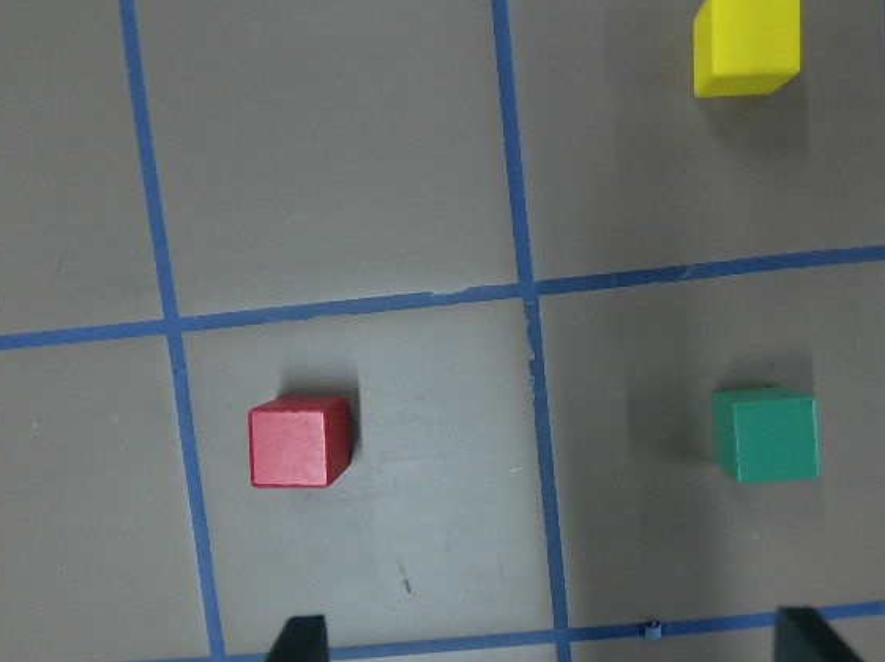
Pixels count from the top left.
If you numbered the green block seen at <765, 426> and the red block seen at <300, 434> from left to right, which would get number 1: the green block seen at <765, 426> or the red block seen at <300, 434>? the red block
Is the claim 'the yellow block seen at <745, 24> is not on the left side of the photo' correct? yes
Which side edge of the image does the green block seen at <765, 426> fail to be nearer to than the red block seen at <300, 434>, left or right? left
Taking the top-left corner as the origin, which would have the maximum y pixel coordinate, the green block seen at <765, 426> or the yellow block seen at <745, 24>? the green block
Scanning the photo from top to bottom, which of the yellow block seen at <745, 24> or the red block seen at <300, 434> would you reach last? the red block
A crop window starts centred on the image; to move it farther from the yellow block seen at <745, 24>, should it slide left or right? left
